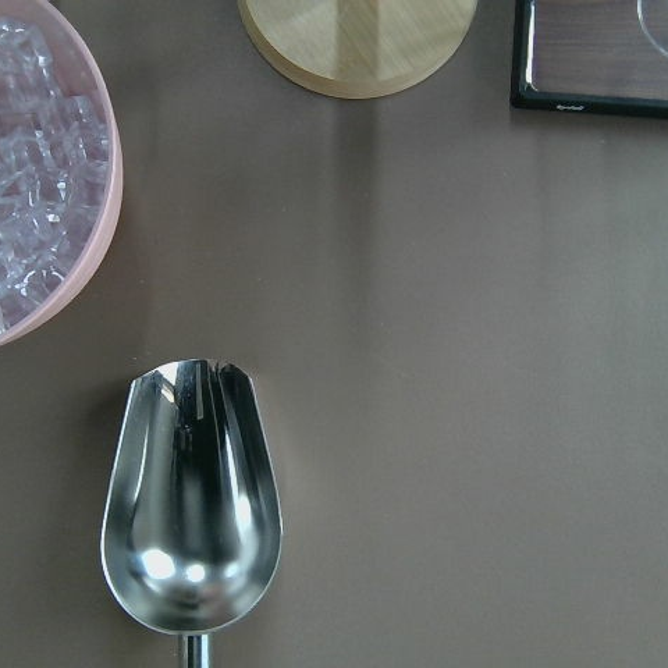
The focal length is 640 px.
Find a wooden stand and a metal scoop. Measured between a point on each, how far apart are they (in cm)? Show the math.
Wooden stand: at (336, 48), depth ≈ 38.9 cm
Metal scoop: at (189, 546), depth ≈ 35.4 cm
Offset across the image ≈ 30.1 cm
Depth offset = 38.9 − 35.4 = 3.5 cm
Total distance = √(offset across the image² + depth offset²) = √(30.1² + 3.5²) = 30.3 cm
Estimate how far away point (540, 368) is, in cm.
38.6
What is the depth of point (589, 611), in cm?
37.5
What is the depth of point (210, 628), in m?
0.334
